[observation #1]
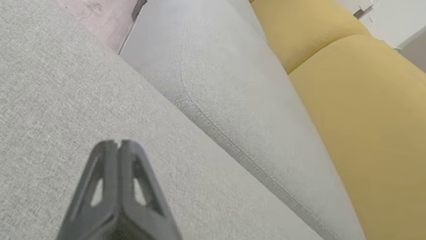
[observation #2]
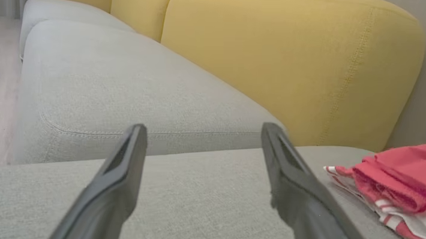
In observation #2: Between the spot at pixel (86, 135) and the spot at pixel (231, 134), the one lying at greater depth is the spot at pixel (231, 134).
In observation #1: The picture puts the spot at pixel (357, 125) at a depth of 125.5 centimetres.
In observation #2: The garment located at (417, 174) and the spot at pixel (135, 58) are 71.2 centimetres apart.
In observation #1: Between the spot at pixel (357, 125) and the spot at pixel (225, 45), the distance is 51.2 centimetres.
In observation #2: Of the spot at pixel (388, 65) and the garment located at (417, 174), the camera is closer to the garment located at (417, 174).
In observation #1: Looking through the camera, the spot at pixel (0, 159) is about 18.6 centimetres away.
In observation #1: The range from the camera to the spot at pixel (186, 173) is 33.7 centimetres.
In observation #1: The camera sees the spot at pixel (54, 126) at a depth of 23.5 centimetres.
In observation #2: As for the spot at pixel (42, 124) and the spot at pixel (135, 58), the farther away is the spot at pixel (135, 58).
